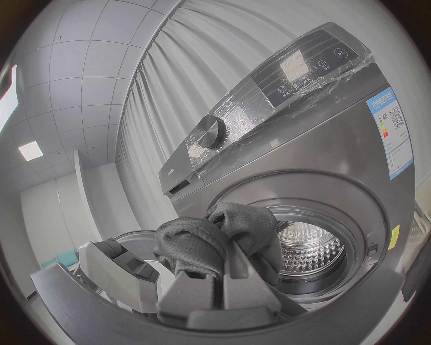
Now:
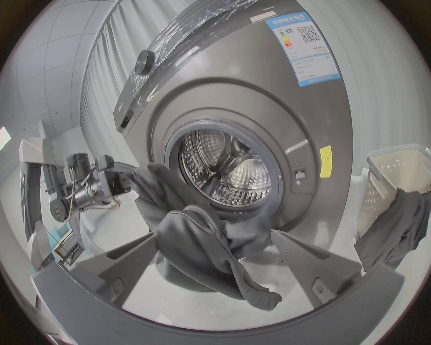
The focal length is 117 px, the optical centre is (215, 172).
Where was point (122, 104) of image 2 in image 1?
[172, 170]
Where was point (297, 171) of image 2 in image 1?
[372, 249]
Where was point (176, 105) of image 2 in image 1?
[255, 190]
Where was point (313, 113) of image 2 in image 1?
[393, 202]
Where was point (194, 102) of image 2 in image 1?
[282, 191]
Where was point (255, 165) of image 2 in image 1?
[308, 224]
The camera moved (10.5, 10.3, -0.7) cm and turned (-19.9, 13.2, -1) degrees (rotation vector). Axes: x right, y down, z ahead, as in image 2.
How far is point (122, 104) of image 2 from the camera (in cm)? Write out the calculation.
In image 1: (172, 170)
Lens distortion: too large to triangulate
Depth ≈ 27.5 cm
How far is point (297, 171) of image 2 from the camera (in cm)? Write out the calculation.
In image 1: (372, 249)
Lens distortion: too large to triangulate
Depth ≈ 18.3 cm
